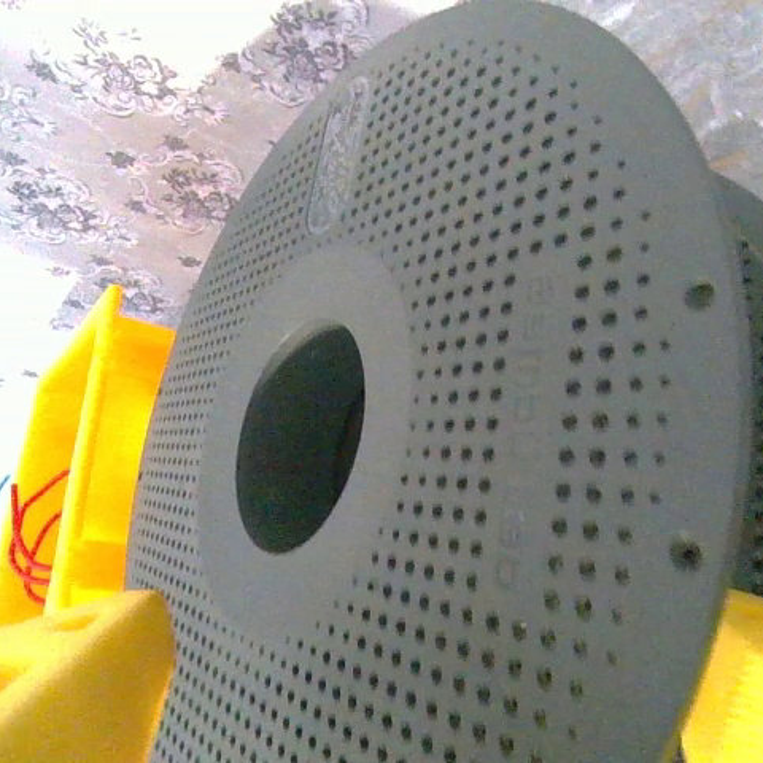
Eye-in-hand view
The side of the gripper that the spool at (533, 398) is on is the right.
The TCP, moving up or down in the tool frame to center on the spool at (533, 398), needs to go thirty-two millimetres up.
To be level with the spool at (533, 398), the gripper must still advance nine millimetres.
